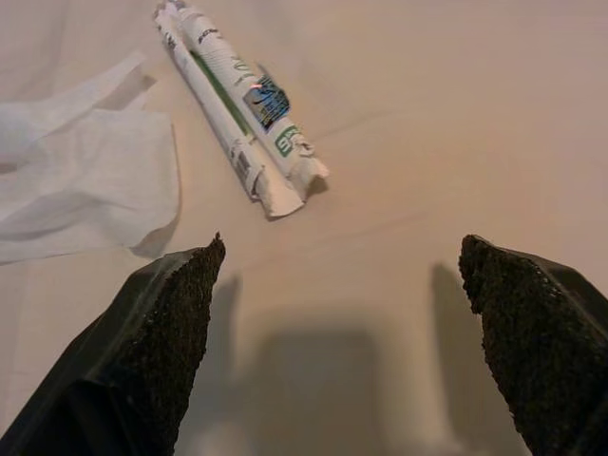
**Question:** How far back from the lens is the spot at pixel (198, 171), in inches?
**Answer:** Around 6.5 in

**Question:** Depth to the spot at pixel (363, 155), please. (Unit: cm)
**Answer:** Around 15.4 cm

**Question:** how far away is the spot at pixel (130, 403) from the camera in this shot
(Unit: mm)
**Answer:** Around 59 mm

